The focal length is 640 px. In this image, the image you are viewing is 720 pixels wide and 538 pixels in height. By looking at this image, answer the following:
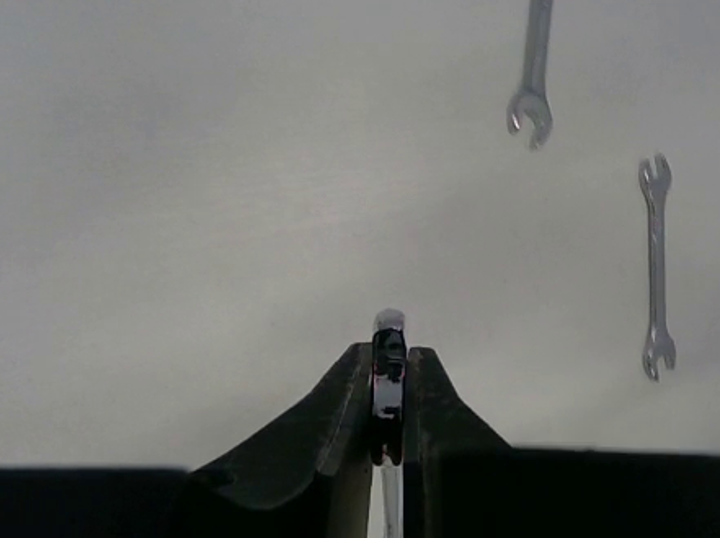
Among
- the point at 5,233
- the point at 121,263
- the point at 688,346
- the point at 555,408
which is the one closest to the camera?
the point at 5,233

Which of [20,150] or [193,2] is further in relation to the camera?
[193,2]

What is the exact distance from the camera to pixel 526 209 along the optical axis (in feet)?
1.328

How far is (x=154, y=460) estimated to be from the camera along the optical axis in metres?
0.290

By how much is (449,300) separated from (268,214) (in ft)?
0.398

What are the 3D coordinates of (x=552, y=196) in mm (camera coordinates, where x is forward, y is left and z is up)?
(416, -128, 48)

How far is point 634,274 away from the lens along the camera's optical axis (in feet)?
1.514

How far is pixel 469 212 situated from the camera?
38.1 centimetres

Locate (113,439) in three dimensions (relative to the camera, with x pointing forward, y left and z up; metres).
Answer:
(0.281, 0.106, -0.074)

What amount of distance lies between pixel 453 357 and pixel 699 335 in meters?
0.263

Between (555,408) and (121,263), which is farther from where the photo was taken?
(555,408)

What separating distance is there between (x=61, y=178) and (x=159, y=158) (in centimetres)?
4.0

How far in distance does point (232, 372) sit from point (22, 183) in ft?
0.392

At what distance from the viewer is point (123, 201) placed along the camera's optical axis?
0.928ft

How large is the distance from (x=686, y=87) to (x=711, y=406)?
0.268m

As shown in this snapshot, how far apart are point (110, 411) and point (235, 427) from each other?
0.189ft

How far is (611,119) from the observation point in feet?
1.461

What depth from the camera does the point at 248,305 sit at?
312 millimetres

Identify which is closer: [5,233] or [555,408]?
[5,233]

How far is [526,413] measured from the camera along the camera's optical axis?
16.03 inches

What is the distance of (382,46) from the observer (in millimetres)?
349

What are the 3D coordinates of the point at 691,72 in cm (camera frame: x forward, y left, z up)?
(49.6, -26.7, 15.9)

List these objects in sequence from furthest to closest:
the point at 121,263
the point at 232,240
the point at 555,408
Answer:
1. the point at 555,408
2. the point at 232,240
3. the point at 121,263
